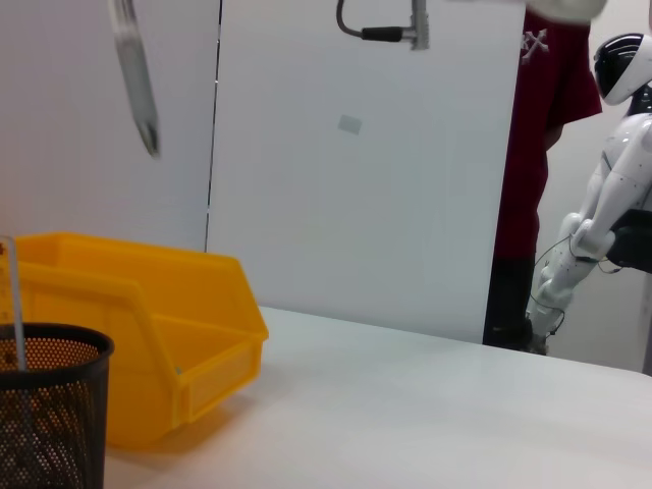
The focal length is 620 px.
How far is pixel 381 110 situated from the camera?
823mm

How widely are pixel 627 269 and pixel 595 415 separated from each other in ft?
6.566

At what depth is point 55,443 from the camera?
0.291m

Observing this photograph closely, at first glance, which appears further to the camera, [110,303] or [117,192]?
[117,192]

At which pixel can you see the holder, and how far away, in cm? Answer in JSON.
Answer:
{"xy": [50, 406], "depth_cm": 28.5}

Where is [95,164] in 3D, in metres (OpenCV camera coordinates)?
(-0.238, -0.088, 0.665)

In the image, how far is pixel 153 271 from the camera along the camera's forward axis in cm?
54.9

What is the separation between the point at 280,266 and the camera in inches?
34.69

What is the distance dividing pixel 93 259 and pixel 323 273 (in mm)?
366

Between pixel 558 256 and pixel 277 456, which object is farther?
pixel 558 256

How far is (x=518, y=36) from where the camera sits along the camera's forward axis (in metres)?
0.776

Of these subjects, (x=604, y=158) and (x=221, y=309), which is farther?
(x=604, y=158)

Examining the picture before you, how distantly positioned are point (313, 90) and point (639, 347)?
6.256 feet

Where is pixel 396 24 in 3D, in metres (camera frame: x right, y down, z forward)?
(0.100, -0.287, 0.806)

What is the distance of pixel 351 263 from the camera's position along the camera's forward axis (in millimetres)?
855

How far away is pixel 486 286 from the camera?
2.680ft

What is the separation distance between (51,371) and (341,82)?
2.078ft

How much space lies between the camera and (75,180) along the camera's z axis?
25.25 inches
